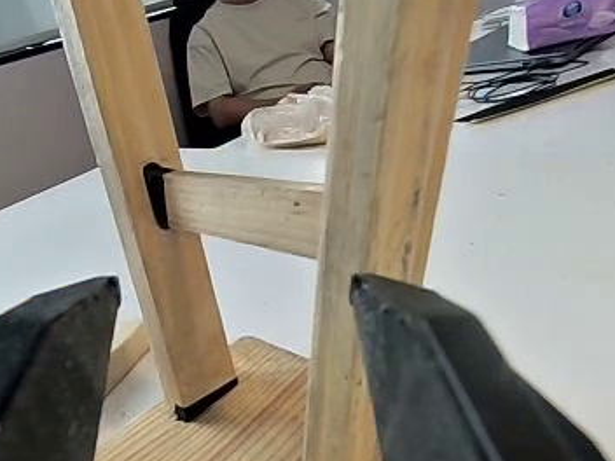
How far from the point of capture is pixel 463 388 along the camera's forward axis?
65 mm

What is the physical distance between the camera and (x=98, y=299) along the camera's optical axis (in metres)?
0.090

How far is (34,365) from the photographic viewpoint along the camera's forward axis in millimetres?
65

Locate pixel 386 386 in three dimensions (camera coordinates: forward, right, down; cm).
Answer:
(8.4, 1.2, 2.5)

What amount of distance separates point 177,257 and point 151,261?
0.012 m

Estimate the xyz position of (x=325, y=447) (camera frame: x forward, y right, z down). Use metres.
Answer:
(0.181, 0.006, 0.075)

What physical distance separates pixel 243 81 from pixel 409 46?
1.371 meters

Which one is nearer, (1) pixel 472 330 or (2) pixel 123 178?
(1) pixel 472 330

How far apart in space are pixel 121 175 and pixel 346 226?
12.1cm

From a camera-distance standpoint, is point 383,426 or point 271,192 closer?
point 383,426

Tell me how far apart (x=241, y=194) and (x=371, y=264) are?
67 mm

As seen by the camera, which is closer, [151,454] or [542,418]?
[542,418]

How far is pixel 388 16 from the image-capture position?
0.121 metres

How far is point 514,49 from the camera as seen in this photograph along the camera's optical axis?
0.852 m

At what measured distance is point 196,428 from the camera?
24.3cm

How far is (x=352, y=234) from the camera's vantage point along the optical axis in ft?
0.475

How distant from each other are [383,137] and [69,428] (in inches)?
3.69

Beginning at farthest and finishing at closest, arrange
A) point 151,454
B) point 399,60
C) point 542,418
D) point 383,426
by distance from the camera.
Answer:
1. point 151,454
2. point 399,60
3. point 383,426
4. point 542,418

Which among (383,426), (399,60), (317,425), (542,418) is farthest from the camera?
(317,425)

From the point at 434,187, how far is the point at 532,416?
0.093 m

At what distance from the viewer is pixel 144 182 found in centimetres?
22.8

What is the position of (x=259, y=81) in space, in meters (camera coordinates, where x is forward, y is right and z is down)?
(1.438, -0.132, -0.399)

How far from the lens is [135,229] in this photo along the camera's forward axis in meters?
0.226
